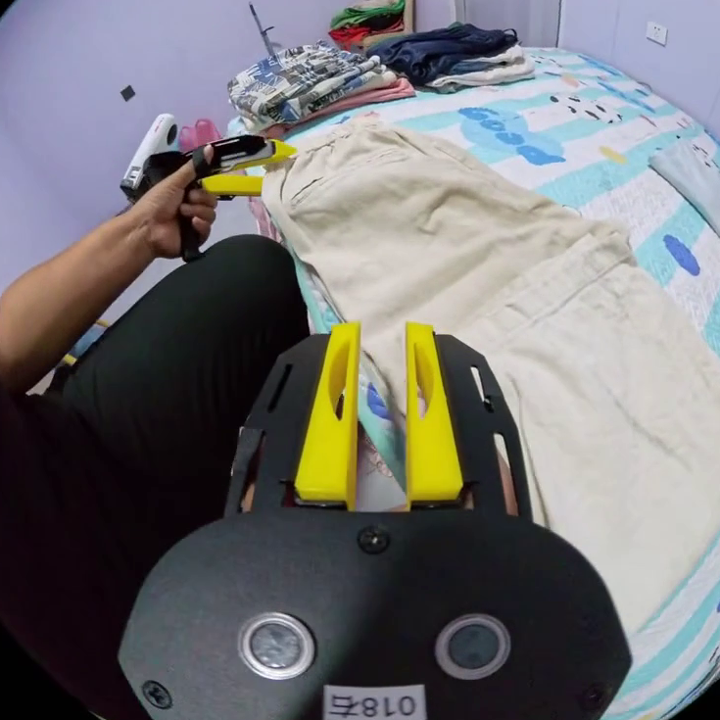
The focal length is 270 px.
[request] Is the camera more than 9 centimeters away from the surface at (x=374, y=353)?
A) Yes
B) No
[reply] A) Yes
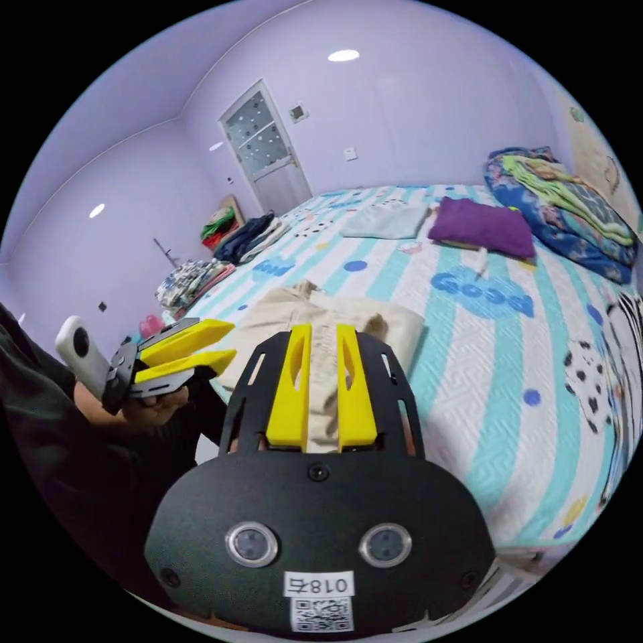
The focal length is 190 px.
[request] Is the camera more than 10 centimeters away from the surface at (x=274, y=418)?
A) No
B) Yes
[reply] A) No
